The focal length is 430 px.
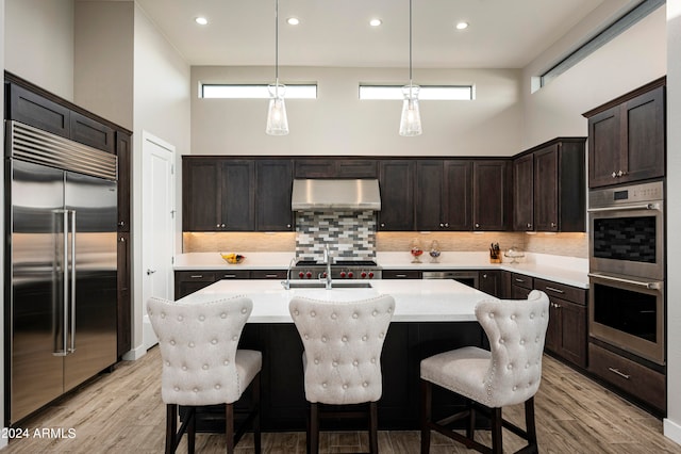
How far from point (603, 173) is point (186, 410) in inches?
141

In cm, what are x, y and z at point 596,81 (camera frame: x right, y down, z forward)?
(266, -151, 451)

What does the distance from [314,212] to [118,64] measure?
288 centimetres

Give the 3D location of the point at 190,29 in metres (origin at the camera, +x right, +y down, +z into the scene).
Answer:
(-1.70, -2.24, 4.92)

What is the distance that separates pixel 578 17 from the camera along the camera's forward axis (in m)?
4.66

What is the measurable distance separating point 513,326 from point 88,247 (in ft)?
10.7

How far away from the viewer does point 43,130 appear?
308cm

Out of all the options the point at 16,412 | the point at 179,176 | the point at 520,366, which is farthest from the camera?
the point at 179,176

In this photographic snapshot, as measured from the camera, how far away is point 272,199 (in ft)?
19.1

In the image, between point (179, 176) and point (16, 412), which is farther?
point (179, 176)

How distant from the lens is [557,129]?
17.2 ft

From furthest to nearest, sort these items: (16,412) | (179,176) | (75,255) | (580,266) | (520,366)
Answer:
(179,176)
(580,266)
(75,255)
(16,412)
(520,366)

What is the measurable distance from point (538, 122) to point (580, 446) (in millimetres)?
4256

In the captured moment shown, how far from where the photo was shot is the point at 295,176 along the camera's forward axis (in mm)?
5820

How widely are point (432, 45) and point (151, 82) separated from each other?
3.34 m

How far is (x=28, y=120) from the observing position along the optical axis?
2939 millimetres

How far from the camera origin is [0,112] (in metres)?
2.66

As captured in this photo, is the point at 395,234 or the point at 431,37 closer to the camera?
the point at 431,37

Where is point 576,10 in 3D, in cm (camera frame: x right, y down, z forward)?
(245, -225, 450)

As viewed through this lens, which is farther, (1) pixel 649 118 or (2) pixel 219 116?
(2) pixel 219 116

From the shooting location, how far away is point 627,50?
4059 mm

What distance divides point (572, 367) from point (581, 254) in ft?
4.14

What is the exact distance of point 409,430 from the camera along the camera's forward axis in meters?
2.84
